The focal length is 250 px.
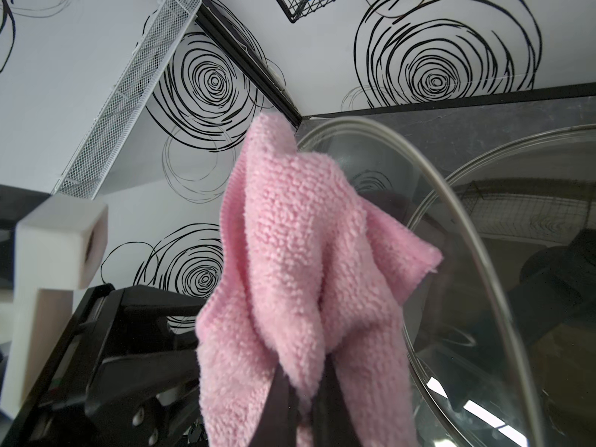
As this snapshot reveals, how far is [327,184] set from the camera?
0.076 meters

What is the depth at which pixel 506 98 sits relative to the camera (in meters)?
0.409

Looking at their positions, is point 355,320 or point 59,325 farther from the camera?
point 59,325

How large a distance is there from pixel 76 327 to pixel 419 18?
0.553m

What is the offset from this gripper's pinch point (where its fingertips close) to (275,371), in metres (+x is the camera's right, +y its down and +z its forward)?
(-0.011, -0.005, -0.013)

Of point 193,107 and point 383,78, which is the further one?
point 193,107

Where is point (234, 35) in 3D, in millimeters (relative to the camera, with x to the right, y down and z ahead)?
(-159, -442, 632)

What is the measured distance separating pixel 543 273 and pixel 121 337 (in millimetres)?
305

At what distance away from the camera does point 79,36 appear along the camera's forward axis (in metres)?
0.476

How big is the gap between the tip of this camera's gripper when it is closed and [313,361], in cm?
3.1

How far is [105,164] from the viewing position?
19.62 inches

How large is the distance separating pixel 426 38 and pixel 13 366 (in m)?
0.580

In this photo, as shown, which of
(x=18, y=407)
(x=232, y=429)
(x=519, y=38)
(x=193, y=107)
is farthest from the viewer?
(x=193, y=107)

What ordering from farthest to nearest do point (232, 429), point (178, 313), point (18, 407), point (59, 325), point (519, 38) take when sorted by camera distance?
point (519, 38) > point (178, 313) > point (59, 325) > point (18, 407) > point (232, 429)

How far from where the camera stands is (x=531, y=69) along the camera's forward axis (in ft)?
1.236

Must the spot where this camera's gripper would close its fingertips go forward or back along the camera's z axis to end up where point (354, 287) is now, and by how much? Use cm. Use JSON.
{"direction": "back", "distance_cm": 1.9}

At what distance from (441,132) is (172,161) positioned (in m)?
0.599

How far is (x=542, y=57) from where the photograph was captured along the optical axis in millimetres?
358

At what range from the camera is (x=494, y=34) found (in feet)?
1.202

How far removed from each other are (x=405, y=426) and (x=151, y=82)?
0.648 m

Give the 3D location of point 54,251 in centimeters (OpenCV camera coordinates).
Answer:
(-9.5, 1.0, 10.0)

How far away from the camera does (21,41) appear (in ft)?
1.437

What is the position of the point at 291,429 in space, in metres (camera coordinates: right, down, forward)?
(-0.001, 0.047, 0.061)

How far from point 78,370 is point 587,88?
0.614 m

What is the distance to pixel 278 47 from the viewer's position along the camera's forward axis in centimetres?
62.2

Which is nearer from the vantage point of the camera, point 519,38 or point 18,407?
point 18,407

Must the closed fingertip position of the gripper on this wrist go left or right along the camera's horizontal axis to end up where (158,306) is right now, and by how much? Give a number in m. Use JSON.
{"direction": "left", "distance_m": 0.093}
